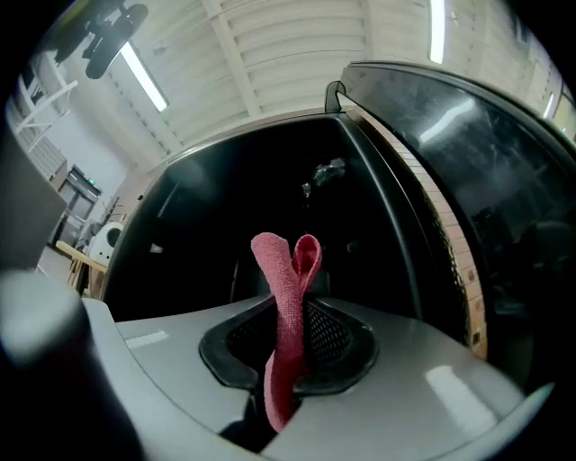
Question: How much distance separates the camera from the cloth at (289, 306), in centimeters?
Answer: Measured from the camera, the cloth at (289, 306) is 9.0 centimeters away.

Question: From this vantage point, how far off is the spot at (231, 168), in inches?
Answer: The camera is separated from the spot at (231, 168) by 8.4 inches.

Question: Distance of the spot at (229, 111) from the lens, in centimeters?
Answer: Along the camera's viewing axis, the spot at (229, 111) is 147.4 centimeters out.

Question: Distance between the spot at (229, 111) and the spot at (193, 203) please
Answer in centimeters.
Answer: Measured point to point, the spot at (229, 111) and the spot at (193, 203) are 209.4 centimeters apart.

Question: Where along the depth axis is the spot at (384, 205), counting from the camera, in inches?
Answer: The spot at (384, 205) lies at roughly 2.7 inches from the camera.

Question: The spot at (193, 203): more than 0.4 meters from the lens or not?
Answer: No

